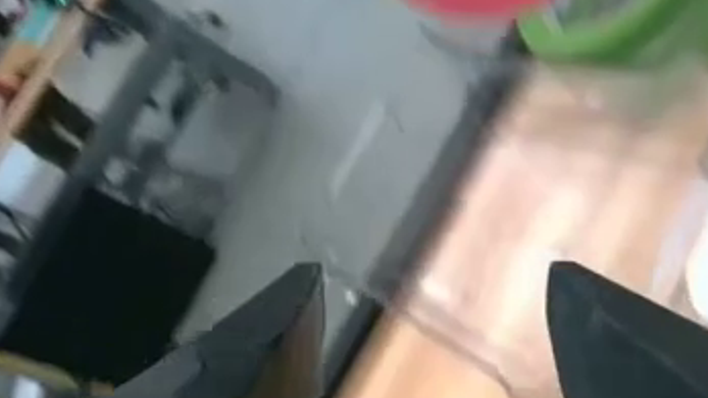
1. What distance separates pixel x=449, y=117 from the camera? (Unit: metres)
0.520 m
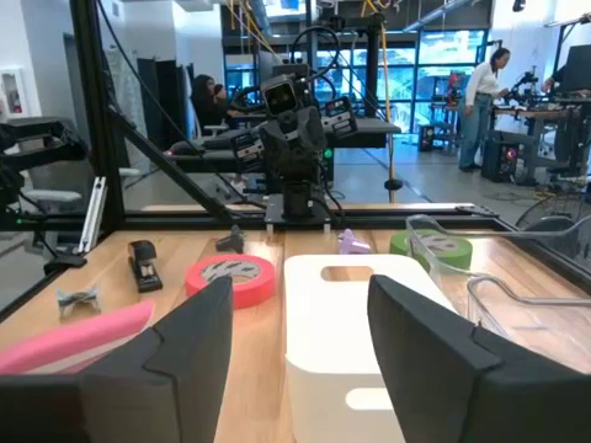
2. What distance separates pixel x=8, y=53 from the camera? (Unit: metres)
4.387 m
